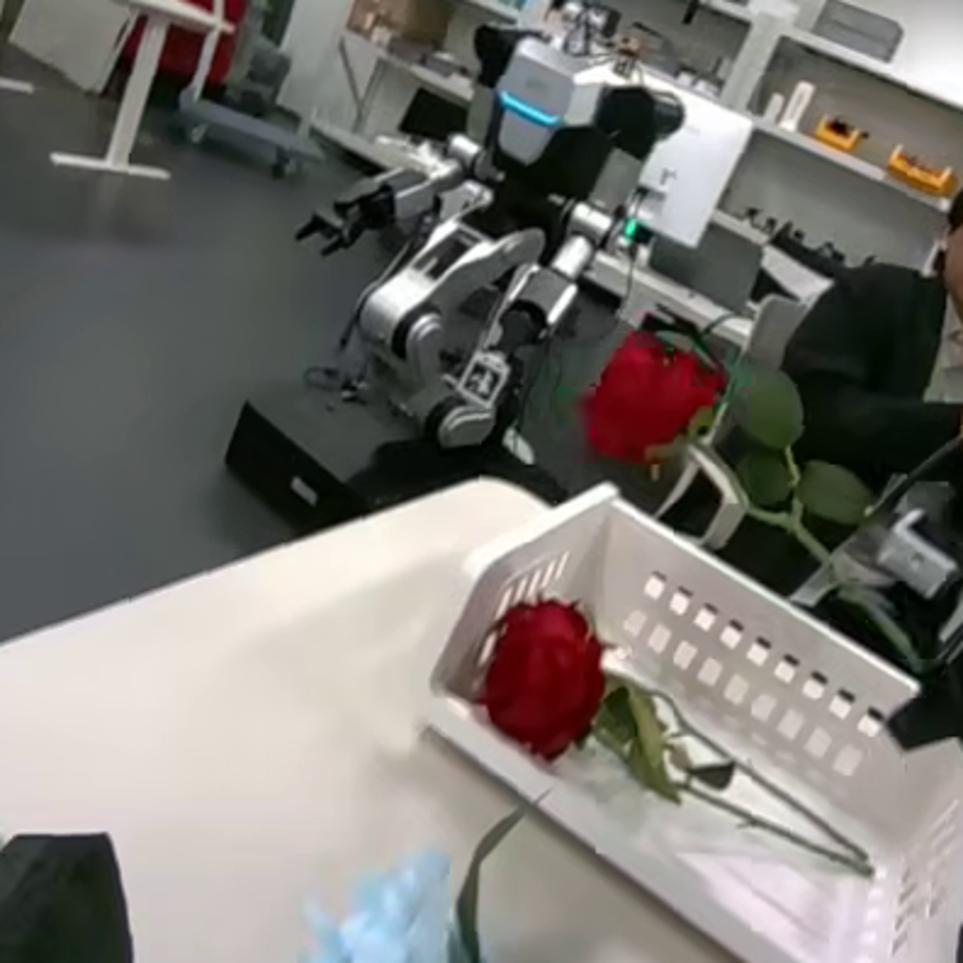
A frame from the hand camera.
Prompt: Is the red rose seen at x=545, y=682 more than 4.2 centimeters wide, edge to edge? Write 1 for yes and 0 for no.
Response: 1

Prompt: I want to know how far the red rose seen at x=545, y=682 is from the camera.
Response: about 573 millimeters

